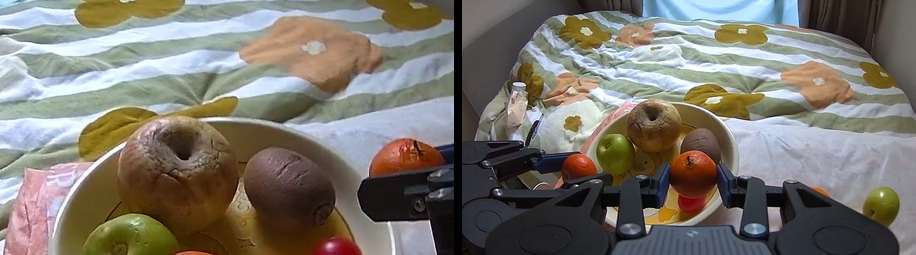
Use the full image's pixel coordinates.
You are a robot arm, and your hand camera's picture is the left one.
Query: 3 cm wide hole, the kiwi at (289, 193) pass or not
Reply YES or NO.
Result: NO.
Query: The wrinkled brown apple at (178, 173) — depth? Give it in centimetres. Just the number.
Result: 23.3
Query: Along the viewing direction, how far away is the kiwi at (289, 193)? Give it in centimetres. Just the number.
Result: 25.2
